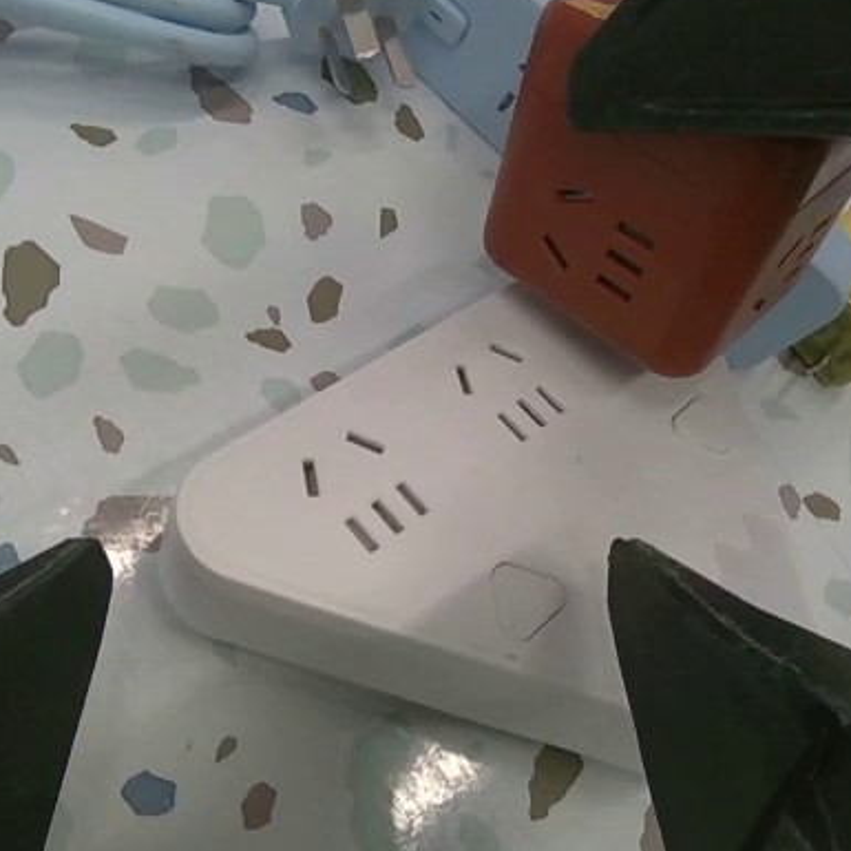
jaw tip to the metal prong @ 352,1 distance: 14.0 cm
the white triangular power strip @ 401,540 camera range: 16.1 cm
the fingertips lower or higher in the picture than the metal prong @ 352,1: lower
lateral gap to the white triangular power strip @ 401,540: right: 0.8 cm
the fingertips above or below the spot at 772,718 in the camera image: above
